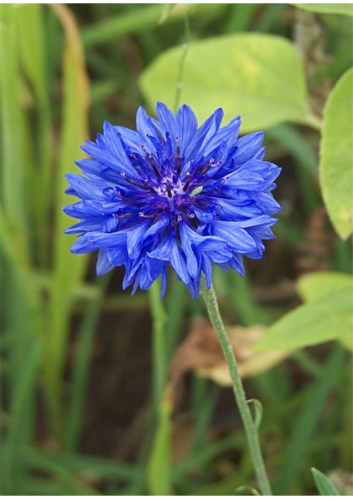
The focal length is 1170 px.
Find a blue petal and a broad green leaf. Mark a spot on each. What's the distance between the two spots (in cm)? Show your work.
Blue petal: pixel (203, 136), depth: about 22.9 cm
Broad green leaf: pixel (235, 80), depth: about 30.5 cm
Difference across the image: about 2.4 cm
Depth difference = 30.5 - 22.9 = 7.6 cm
Total distance = sqrt(difference across the image^2 + depth difference^2) = sqrt(2.4^2 + 7.6^2) = 8.0 cm
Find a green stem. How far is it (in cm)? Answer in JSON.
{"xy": [237, 388], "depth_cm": 23.2}
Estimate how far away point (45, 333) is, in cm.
36.2
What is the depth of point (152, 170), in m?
0.228
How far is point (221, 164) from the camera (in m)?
0.223
